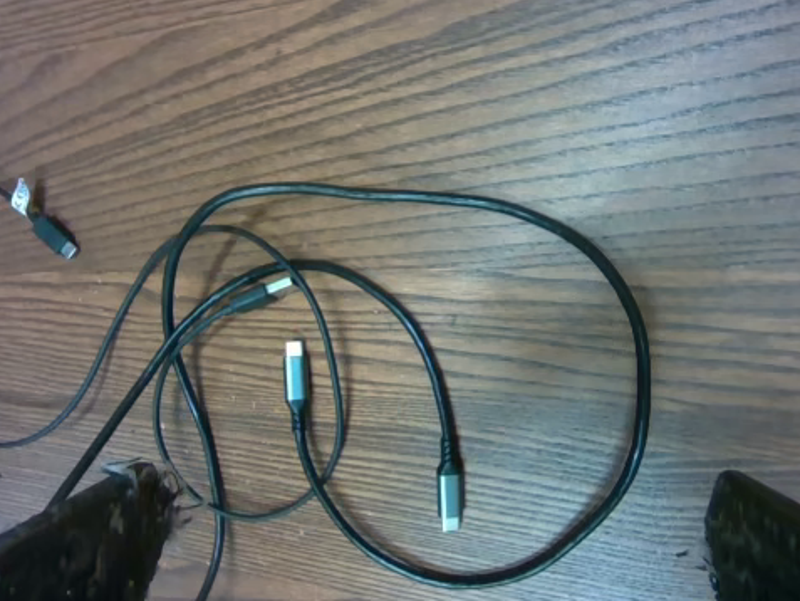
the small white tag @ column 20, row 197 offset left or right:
Left 9.3in
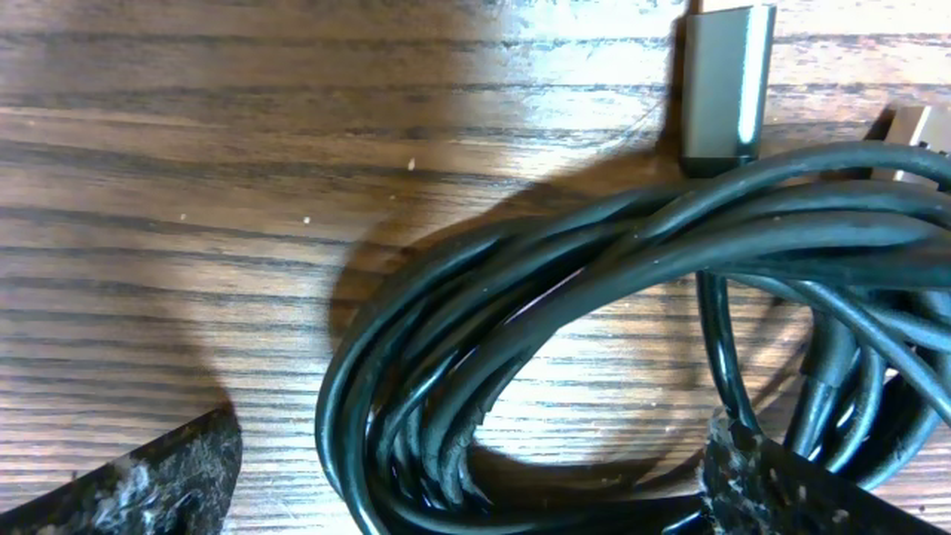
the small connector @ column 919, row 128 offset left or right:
Right 2.9in
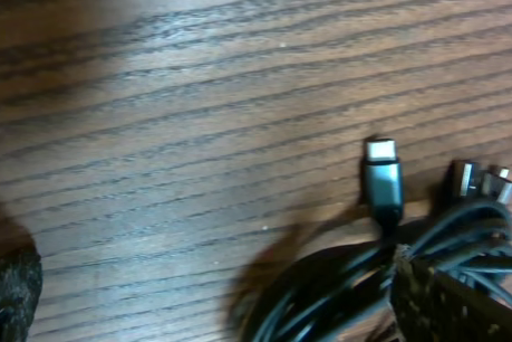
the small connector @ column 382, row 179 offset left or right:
Right 2.2in
